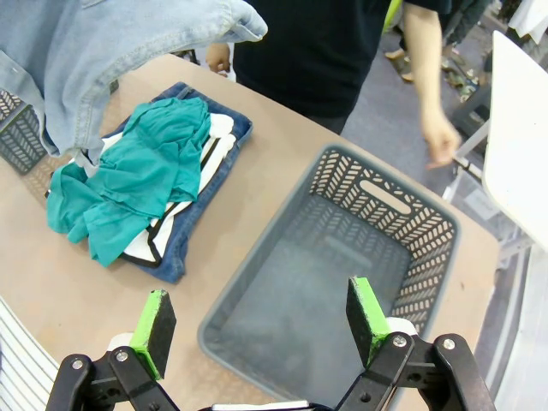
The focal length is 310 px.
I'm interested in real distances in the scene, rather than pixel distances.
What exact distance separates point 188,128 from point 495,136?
0.756 meters

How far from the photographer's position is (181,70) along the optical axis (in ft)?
1.944

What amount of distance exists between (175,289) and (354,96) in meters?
0.561

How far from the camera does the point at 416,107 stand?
1894mm

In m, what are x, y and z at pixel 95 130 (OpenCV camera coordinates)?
(-0.153, -0.071, 0.229)

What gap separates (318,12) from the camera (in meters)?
0.467

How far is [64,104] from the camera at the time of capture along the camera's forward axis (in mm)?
203

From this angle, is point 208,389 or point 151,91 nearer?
point 208,389

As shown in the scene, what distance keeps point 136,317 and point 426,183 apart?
166.2 cm

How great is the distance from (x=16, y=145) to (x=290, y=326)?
1.766 ft

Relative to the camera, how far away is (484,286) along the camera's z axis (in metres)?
0.472

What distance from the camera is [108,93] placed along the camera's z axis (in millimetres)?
218

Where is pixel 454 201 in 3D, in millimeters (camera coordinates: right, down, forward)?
(1020, -67, 1564)

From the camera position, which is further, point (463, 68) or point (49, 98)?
point (463, 68)

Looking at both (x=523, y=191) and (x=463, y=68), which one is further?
(x=463, y=68)

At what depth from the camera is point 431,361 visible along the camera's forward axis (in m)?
0.087

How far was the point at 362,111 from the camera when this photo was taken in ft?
5.849

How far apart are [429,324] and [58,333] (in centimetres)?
49.9

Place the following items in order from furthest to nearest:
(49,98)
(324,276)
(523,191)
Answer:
1. (523,191)
2. (324,276)
3. (49,98)

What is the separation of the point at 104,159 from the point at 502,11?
4.284 m

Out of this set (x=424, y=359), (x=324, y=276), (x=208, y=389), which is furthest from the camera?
(x=324, y=276)

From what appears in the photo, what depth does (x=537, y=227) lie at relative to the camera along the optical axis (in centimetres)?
56.0

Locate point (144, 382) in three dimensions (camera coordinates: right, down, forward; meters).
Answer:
(-0.039, 0.050, 0.078)
